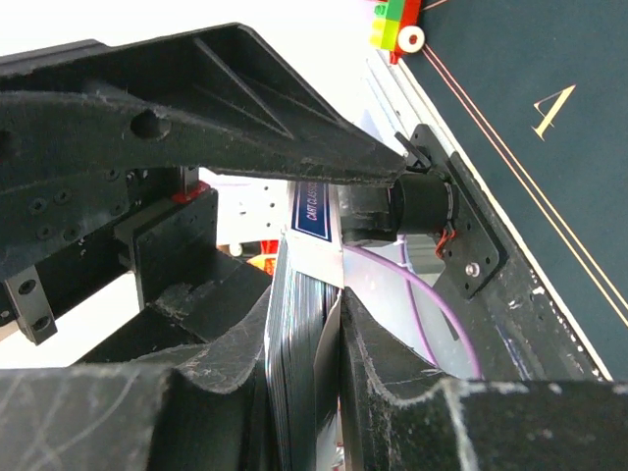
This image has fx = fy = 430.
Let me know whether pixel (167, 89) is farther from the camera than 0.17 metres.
no

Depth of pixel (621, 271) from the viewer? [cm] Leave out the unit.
26.9

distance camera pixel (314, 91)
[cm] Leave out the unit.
14.9

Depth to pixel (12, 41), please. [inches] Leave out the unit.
20.3

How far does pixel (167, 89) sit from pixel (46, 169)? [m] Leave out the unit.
0.048

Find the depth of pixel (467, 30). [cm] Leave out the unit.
41.1

